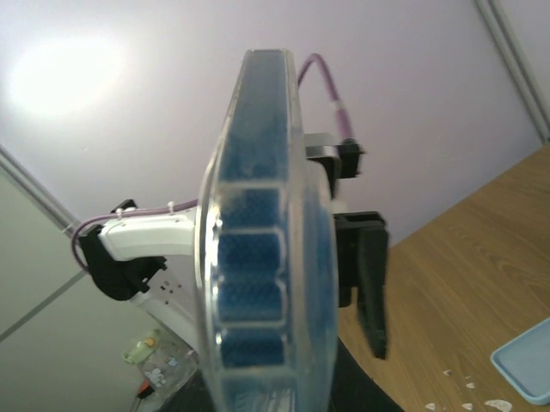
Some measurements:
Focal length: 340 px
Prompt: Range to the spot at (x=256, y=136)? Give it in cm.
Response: About 6.4 cm.

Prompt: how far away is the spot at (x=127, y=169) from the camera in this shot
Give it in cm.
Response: About 77.6 cm.

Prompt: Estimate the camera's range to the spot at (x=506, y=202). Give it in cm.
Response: About 65.6 cm.

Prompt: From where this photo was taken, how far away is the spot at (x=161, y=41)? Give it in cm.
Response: About 69.3 cm.

